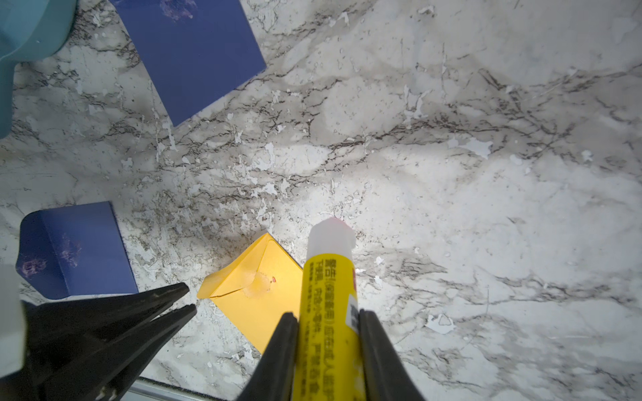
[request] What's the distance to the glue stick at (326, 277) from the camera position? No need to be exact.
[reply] 79 millimeters
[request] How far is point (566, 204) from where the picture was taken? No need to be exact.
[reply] 177 millimeters
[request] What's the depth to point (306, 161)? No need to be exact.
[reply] 206 millimeters
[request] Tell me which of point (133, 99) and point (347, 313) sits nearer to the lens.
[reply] Point (347, 313)
